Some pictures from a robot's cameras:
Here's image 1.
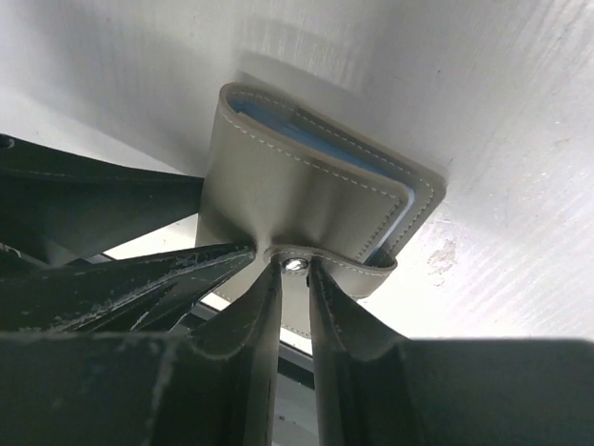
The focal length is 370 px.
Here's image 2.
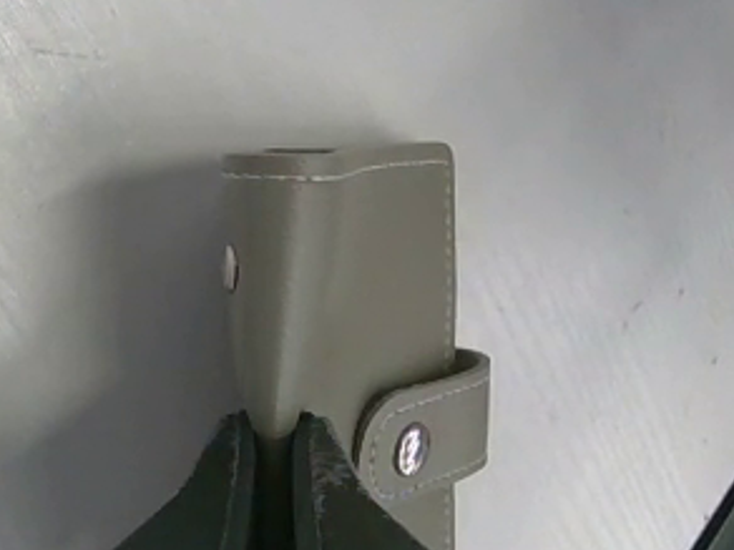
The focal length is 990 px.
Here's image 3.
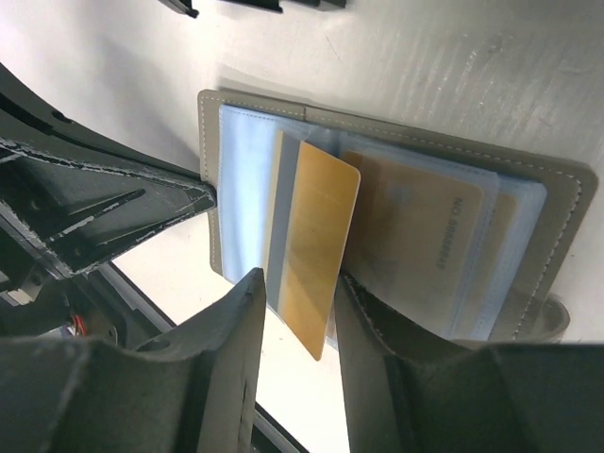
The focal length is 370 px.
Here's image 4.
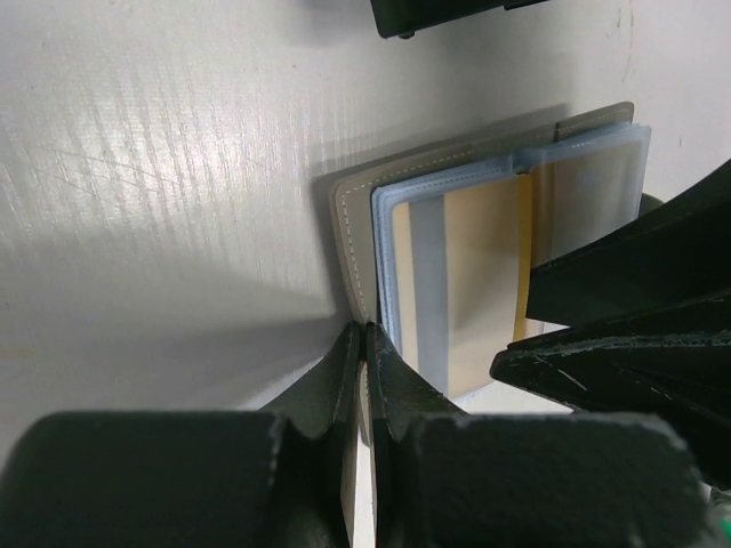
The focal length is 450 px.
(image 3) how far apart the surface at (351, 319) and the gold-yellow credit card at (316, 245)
The direct distance between the surface at (351, 319) and the gold-yellow credit card at (316, 245) works out to 5.0 cm.
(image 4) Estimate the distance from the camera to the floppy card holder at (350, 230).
The floppy card holder at (350, 230) sits 13.5 cm from the camera.
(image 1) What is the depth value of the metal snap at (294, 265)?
In camera coordinates, the metal snap at (294, 265) has a depth of 14.6 cm.
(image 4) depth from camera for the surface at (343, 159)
The surface at (343, 159) lies at roughly 13.4 cm from the camera.
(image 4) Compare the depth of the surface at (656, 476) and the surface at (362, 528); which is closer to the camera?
Measured from the camera, the closer of the surface at (656, 476) and the surface at (362, 528) is the surface at (656, 476).
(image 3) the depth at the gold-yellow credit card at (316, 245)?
The gold-yellow credit card at (316, 245) is at a depth of 14.7 cm.
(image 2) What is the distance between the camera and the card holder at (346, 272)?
From where the picture was taken, the card holder at (346, 272) is about 14.8 cm away.
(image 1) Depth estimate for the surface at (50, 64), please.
The surface at (50, 64) sits 15.7 cm from the camera.
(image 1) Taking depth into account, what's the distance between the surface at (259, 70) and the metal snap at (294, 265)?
distance from the surface at (259, 70) to the metal snap at (294, 265) is roughly 7.3 cm
